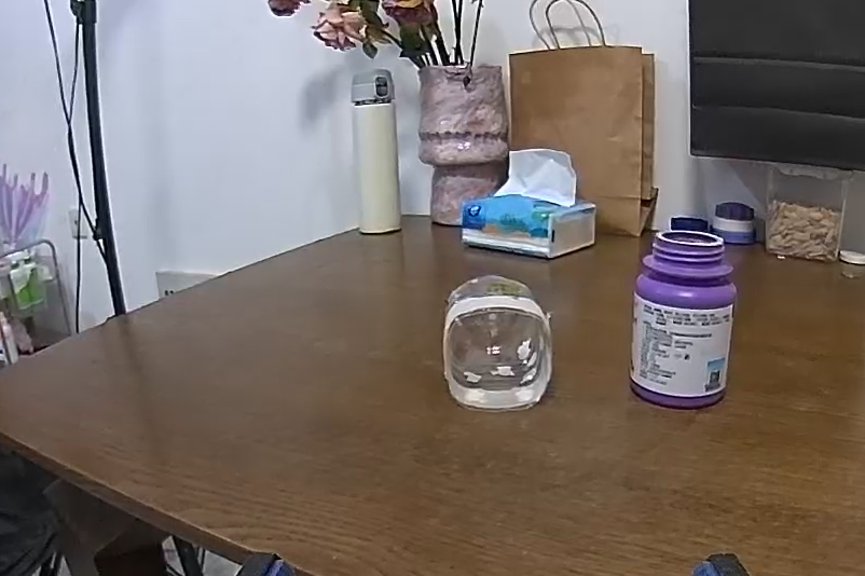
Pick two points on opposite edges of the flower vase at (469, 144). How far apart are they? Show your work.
Real size ≈ 12.6 cm
Opposite edges: (420, 146), (507, 143)
Size in the image = sqrt((507 - 420)^2 + (146 - 143)^2) = 87 px
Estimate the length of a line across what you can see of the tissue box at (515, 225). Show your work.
Real size ≈ 16.4 cm
Opposite edges: (461, 221), (594, 232)
Size in the image = sqrt((594 - 461)^2 + (232 - 221)^2) = 133 px
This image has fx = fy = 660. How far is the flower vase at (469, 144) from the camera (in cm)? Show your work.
Depth = focal length * real size / size in the image = 660 * 12.6 / 87 = 95.6 cm
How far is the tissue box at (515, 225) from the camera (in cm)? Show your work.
Depth = focal length * real size / size in the image = 660 * 16.4 / 133 = 81.4 cm
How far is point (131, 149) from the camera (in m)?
1.38
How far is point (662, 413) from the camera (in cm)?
38.7
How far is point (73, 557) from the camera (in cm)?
51.9
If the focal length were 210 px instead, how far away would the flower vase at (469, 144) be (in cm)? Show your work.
Depth = focal length * real size / size in the image = 210 * 12.6 / 87 = 30.4 cm
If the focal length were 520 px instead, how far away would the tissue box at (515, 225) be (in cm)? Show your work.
Depth = focal length * real size / size in the image = 520 * 16.4 / 133 = 64.1 cm
